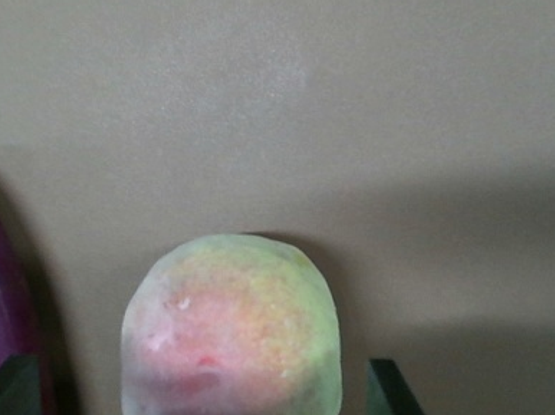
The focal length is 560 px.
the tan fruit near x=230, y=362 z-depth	153mm.
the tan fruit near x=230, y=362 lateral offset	Right: 7mm.
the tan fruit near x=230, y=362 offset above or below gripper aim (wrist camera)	Up: 7mm.
